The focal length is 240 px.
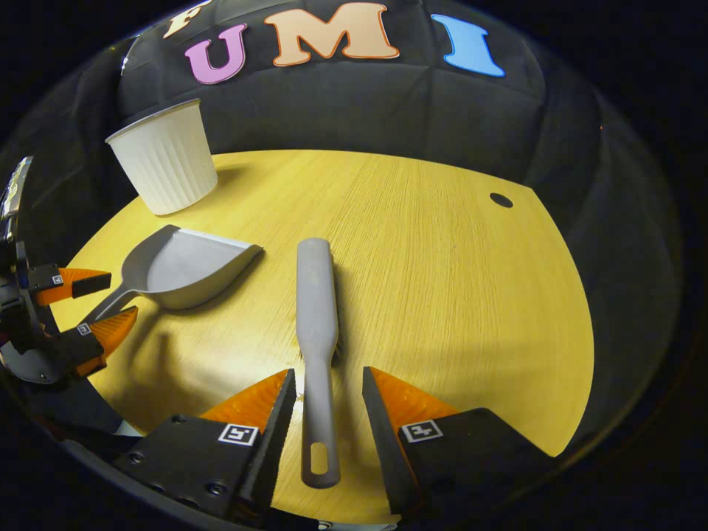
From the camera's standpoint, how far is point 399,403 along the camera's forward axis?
0.094 metres

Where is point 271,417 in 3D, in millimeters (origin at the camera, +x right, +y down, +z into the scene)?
(-33, 73, 77)

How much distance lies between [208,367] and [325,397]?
12.4 cm

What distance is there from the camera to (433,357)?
7.49 inches

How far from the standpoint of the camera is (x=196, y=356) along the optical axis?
17.4 cm

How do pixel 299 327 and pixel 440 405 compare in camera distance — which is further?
pixel 299 327

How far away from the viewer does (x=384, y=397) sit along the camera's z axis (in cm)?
10.1

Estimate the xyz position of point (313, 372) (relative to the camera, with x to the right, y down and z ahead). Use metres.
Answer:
(-0.024, 0.077, 0.136)

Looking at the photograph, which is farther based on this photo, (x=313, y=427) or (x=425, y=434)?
(x=313, y=427)

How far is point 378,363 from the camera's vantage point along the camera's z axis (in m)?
0.185

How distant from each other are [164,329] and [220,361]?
0.088m

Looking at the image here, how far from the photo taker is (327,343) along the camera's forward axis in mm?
152

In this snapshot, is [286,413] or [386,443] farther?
[286,413]

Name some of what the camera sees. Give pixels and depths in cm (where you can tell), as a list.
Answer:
- broom (317, 324): 15.9 cm
- dustpan (186, 269)
- garbage bin (167, 158)

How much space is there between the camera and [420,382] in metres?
0.174

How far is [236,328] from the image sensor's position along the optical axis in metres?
0.199

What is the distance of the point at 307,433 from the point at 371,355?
0.097m

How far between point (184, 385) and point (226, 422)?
15.1 centimetres
